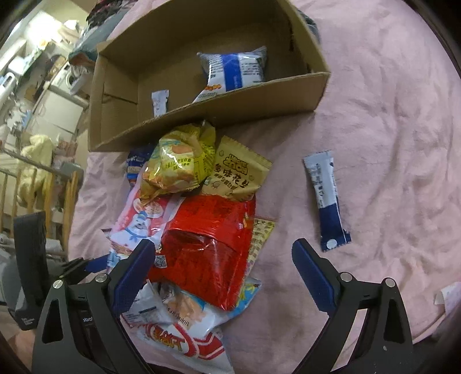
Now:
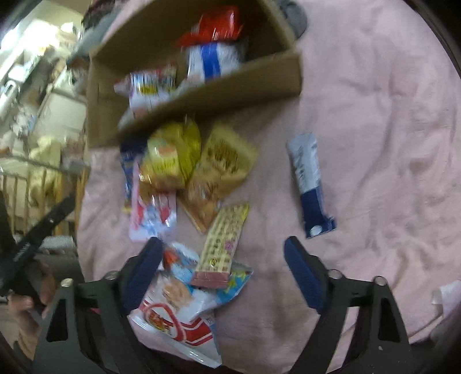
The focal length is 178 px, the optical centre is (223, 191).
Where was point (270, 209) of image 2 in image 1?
[287, 223]
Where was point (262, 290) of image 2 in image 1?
[277, 303]
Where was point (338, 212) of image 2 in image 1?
[351, 226]
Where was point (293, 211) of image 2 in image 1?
[309, 226]
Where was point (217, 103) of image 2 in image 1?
[237, 113]
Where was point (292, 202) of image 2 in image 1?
[309, 218]
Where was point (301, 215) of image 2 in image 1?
[318, 229]
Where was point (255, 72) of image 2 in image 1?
[285, 87]
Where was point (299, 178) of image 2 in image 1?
[317, 194]
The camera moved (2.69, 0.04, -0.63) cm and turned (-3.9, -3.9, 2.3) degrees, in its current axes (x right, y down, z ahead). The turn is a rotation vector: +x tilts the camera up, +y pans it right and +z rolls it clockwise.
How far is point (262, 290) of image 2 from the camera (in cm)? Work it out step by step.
Same point in image 1: (277, 303)
Lens distortion: too large to triangulate
Depth ~ 14.6 cm
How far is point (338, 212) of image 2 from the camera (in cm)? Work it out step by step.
Same point in image 1: (351, 226)
Lens distortion: too large to triangulate
Depth ~ 12.7 cm
